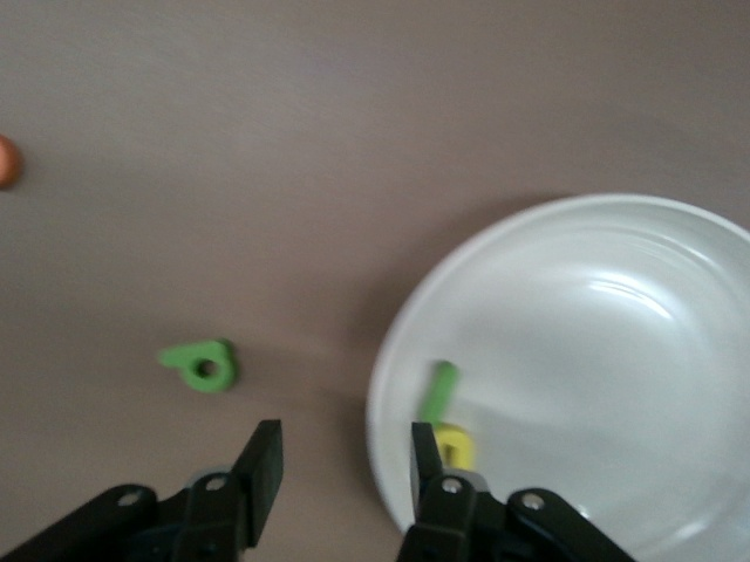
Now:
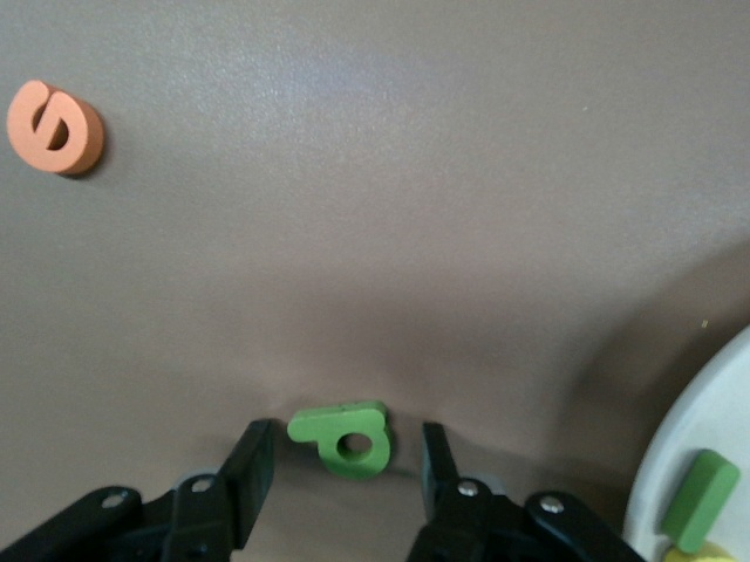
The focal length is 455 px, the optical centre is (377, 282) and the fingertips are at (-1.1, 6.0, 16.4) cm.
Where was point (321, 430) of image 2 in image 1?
[181, 358]
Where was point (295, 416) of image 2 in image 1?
[163, 349]
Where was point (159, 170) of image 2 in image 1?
[70, 180]
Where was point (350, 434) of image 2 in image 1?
[201, 360]
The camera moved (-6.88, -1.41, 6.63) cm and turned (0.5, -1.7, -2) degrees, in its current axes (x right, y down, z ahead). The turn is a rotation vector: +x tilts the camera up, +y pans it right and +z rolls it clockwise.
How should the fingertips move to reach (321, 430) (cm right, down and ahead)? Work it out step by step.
In image 1: (181, 358)
Lens distortion: small
With the camera's turn undone = (181, 358) rotated by (-0.5, 1.7, 2) degrees = (194, 355)
Parallax in x = 194 - 321 = -127 px
Pixels from centre = 194 - 377 = -183 px
Depth = (focal length * move right - pixels from centre * move ahead) / parallax = (455 * (-6.88) - (-183) * 6.63) / (-127) = (-3130.4 - (-1213.29)) / (-127) = -1917.11 / (-127) = 15.1 cm
Right of the camera = (x - centre x) * depth / focal length = (321 - 377) * 15.1 / 455 = -1.9 cm
Down from the camera = (y - centre y) * depth / focal length = (430 - 282) * 15.1 / 455 = 4.9 cm
From the fingertips = (right, down, depth) - fingertips = (-1.9, 4.9, 15.1) - (-1.1, 6.0, 16.4) = (-0.8, -1.1, -1.3) cm
If I closed now, would that point be between the fingertips? maybe
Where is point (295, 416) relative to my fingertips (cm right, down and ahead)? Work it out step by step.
In image 1: (163, 349)
Lens distortion: small
With the camera's turn undone = (163, 349) rotated by (-0.5, 1.7, 2) degrees = (177, 345)
Parallax in x = 177 - 295 = -118 px
Pixels from centre = 177 - 377 = -200 px
Depth = (focal length * move right - pixels from centre * move ahead) / parallax = (455 * (-6.88) - (-200) * 6.63) / (-118) = (-3130.4 - (-1326)) / (-118) = -1804.4 / (-118) = 15.3 cm
Right of the camera = (x - centre x) * depth / focal length = (295 - 377) * 15.3 / 455 = -2.8 cm
Down from the camera = (y - centre y) * depth / focal length = (416 - 282) * 15.3 / 455 = 4.5 cm
From the fingertips = (right, down, depth) - fingertips = (-2.8, 4.5, 15.3) - (-1.1, 6.0, 16.4) = (-1.7, -1.5, -1.1) cm
If I closed now, would that point be between the fingertips? maybe
